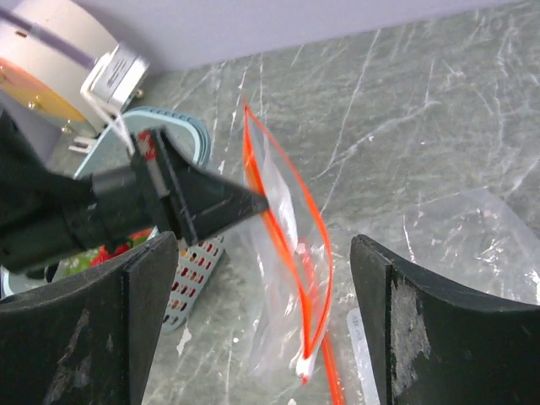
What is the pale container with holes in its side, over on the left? It is a plastic basket with some colourful items inside.
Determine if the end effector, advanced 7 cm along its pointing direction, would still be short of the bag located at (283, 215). yes
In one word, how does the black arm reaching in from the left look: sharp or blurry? Blurry
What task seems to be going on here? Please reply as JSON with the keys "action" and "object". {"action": "holding open or handling", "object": "clear plastic bag with an orange edge"}
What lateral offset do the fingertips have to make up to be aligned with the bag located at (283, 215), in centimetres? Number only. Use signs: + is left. -0.9
